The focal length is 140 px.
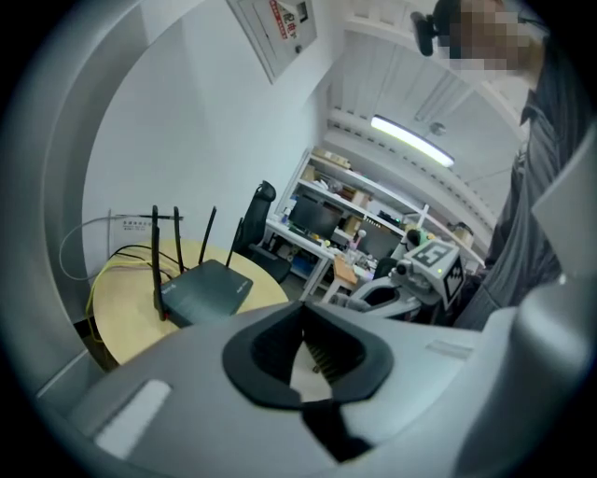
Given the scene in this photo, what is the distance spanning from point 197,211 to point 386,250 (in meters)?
1.726

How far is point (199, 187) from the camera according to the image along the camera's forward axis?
20.51 inches

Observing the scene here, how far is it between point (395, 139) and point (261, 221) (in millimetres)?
2451

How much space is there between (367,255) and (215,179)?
1538mm

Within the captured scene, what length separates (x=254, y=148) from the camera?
70.3 centimetres

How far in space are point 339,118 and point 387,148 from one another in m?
1.042

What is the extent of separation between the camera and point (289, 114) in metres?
0.774

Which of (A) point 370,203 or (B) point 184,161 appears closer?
(B) point 184,161

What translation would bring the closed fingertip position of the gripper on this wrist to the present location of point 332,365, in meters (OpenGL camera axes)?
(0.014, -0.030, 0.037)

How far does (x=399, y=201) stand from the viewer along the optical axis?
174.9 centimetres

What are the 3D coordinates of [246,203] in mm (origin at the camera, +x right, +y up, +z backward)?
(-358, 241, -921)

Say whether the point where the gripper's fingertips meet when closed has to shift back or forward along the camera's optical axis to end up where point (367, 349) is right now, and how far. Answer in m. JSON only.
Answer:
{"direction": "back", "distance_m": 0.061}

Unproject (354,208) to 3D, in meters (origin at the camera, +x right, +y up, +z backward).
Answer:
(0.780, 0.410, -1.863)

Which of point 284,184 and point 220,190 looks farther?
point 284,184

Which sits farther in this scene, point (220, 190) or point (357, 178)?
point (357, 178)

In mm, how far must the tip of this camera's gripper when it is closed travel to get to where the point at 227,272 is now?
392

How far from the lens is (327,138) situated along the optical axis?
2219mm

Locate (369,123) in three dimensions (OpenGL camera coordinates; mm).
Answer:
(1134, 1832, -1745)

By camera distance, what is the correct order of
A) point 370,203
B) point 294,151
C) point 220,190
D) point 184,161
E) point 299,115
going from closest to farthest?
point 184,161 < point 220,190 < point 299,115 < point 294,151 < point 370,203

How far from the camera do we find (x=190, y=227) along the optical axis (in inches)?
22.67

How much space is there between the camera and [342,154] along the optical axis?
237.7 centimetres

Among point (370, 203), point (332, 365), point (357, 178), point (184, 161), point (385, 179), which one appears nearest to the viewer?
point (332, 365)

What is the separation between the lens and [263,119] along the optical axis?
0.623 meters

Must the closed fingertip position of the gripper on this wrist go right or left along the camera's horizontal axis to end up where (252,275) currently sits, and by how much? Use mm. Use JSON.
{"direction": "left", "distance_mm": 196}

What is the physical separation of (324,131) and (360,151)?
736 mm

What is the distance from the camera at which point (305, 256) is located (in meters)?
2.408

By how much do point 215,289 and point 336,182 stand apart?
235.6cm
